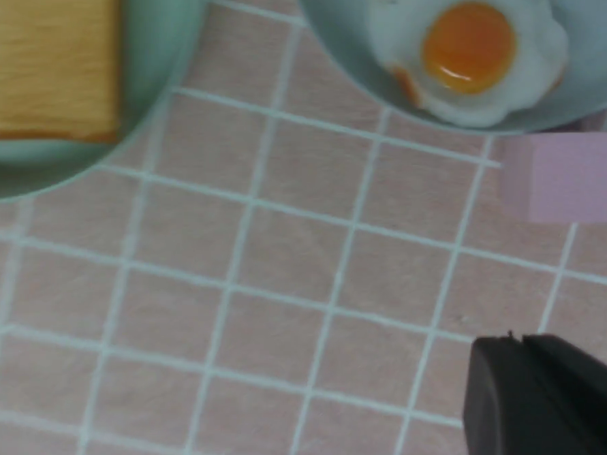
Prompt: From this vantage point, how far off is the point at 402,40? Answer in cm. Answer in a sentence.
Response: The depth of the point at 402,40 is 26.6 centimeters.

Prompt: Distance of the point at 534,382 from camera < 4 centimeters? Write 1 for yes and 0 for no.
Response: 0

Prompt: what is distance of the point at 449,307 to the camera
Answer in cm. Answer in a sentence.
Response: The point at 449,307 has a depth from the camera of 28.6 centimeters.

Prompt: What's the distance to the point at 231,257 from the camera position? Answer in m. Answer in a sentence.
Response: Measured from the camera, the point at 231,257 is 0.277 meters away.

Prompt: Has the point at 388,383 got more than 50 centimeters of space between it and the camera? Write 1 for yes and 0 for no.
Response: 0

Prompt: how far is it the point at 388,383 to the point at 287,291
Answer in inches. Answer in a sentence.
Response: The 3D distance between the point at 388,383 and the point at 287,291 comes to 2.5 inches.

